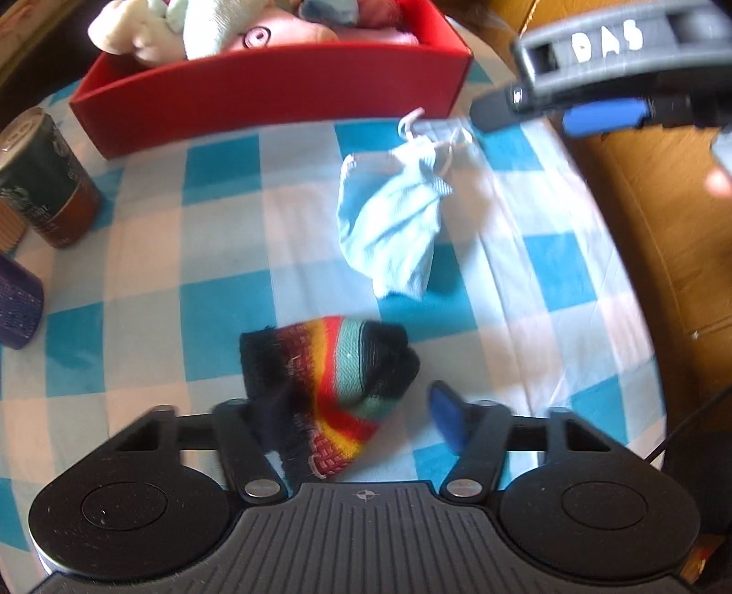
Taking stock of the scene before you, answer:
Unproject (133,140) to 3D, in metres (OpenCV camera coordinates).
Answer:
(-0.171, -0.126, 0.188)

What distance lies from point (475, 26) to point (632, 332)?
3.614ft

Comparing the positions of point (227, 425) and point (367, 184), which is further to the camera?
point (367, 184)

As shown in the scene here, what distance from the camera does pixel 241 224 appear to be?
0.19 metres

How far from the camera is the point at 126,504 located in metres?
0.05

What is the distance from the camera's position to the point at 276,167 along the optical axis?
0.674 ft

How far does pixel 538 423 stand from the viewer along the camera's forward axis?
0.284 ft

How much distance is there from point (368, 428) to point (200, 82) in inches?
8.80

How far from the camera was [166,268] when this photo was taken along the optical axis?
0.574 feet

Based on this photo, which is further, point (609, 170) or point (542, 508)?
point (609, 170)

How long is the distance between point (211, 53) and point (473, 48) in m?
0.28

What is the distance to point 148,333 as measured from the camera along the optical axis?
162mm

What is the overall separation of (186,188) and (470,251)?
188mm

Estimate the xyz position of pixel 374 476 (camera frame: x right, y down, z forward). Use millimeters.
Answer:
(5, 82, 155)

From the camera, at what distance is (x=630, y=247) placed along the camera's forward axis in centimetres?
48.5

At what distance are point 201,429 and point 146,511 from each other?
0.04 meters

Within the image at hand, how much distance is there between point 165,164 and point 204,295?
0.369ft

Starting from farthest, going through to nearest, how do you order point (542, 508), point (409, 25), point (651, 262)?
point (651, 262), point (409, 25), point (542, 508)

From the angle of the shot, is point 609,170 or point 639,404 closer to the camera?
point 639,404

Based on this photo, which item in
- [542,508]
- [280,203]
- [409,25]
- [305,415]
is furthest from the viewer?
[409,25]

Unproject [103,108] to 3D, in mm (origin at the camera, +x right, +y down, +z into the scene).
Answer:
(-178, -137, 149)

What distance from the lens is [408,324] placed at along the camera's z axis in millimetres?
183

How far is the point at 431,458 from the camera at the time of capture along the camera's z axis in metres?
0.16
